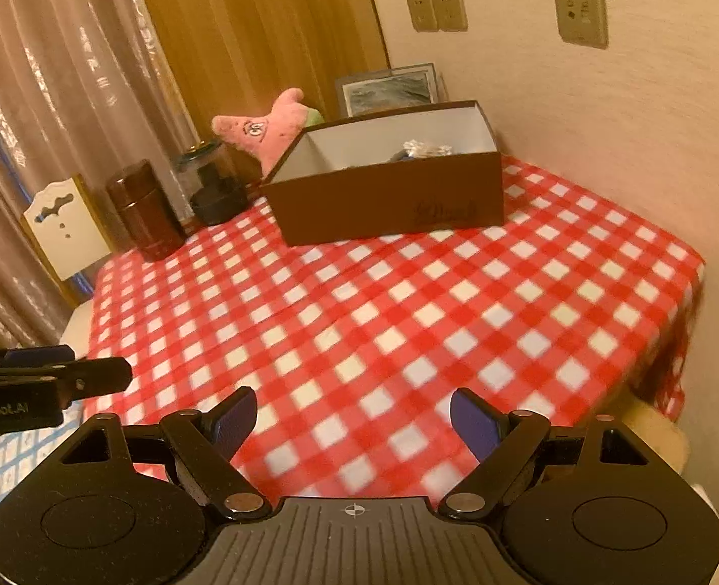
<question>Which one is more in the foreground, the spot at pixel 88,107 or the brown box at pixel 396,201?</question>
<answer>brown box at pixel 396,201</answer>
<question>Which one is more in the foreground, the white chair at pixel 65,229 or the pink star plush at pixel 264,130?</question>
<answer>pink star plush</answer>
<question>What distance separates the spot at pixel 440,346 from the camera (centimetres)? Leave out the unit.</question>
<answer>39.2</answer>
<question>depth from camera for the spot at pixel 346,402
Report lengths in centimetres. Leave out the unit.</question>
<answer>37.1</answer>
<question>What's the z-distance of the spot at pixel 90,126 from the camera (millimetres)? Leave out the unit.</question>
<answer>1165</answer>
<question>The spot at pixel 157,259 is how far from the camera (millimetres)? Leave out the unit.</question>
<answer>697</answer>
